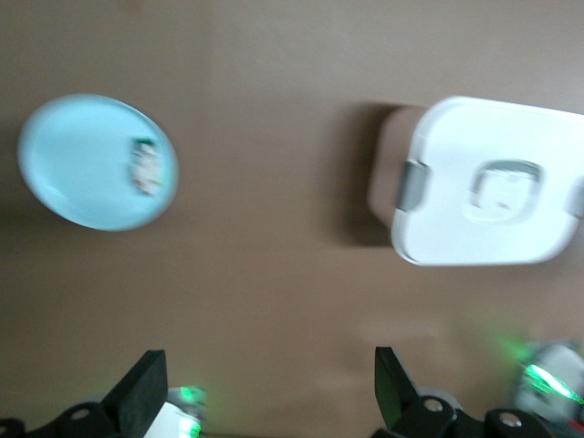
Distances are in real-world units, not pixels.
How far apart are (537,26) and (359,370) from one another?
0.747m

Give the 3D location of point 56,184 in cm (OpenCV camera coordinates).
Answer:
(-33.2, -5.3, 48.7)

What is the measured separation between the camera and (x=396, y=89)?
1.888ft

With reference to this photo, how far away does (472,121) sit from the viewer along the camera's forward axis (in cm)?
45.6

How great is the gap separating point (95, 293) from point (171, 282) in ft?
0.385

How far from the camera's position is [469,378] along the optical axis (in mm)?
909

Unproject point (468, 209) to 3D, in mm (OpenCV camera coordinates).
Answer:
(251, -20, 510)

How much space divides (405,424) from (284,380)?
706 millimetres

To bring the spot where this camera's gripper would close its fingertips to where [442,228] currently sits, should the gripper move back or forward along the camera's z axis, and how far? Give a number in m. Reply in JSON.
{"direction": "forward", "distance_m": 0.343}

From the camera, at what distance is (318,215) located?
622mm

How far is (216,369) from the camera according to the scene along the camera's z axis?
2.248 ft

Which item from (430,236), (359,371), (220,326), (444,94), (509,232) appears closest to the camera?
(430,236)

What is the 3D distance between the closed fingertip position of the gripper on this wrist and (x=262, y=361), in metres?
0.589

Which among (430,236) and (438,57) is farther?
(438,57)

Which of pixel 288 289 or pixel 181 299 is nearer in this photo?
pixel 181 299

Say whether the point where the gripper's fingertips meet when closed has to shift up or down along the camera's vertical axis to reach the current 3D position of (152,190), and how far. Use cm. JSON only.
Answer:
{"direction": "up", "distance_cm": 10.9}

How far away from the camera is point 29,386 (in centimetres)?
59.4

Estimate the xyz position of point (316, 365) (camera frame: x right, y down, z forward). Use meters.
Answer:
(0.045, 0.303, 0.750)

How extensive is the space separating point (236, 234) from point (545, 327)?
0.859 meters

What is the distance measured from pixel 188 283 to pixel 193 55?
357 millimetres

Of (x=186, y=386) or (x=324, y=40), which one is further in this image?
(x=186, y=386)

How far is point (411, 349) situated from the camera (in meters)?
0.810

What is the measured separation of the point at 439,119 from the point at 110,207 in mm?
472

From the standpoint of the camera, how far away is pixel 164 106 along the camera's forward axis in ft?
1.621

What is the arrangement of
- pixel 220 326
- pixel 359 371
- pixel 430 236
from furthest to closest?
pixel 359 371 → pixel 220 326 → pixel 430 236

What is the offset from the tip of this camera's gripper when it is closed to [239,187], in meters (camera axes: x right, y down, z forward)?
(-0.078, -0.119, 0.401)

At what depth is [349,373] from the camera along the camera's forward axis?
78.6 centimetres
